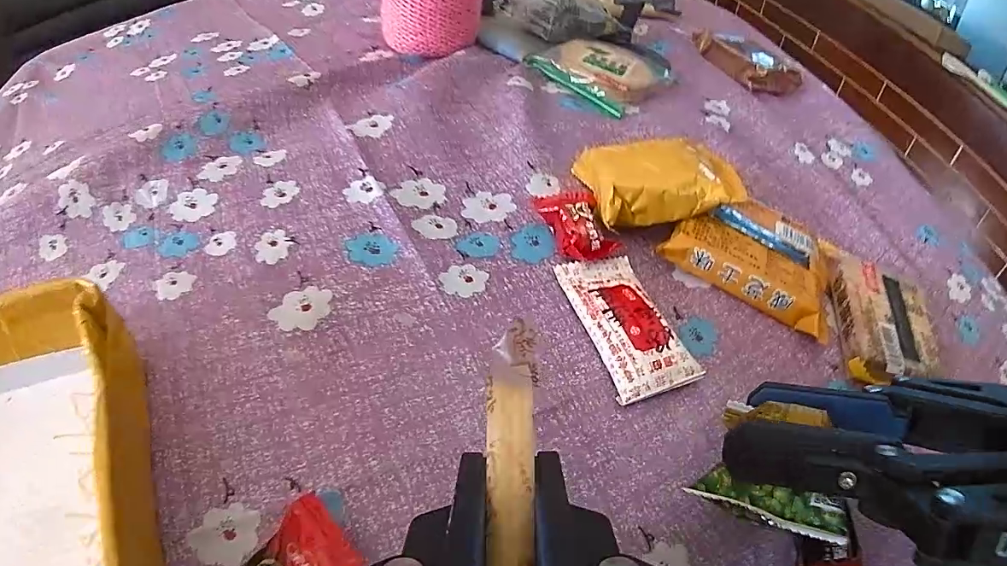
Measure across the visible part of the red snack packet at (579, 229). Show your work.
Physical span ≈ 3.7 cm
Endpoints: (559, 193), (597, 260)
Span in pixels = √((597 − 559)² + (260 − 193)²) = 77 px
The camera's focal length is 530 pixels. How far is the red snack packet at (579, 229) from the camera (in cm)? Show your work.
Distance from the camera = focal length × physical span / span in pixels = 530 × 3.7 / 77 = 25.5 cm
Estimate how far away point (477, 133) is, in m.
0.295
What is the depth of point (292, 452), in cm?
17.0
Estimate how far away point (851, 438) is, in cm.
11.9
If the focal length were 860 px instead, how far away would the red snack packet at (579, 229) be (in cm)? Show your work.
Distance from the camera = focal length × physical span / span in pixels = 860 × 3.7 / 77 = 41.3 cm
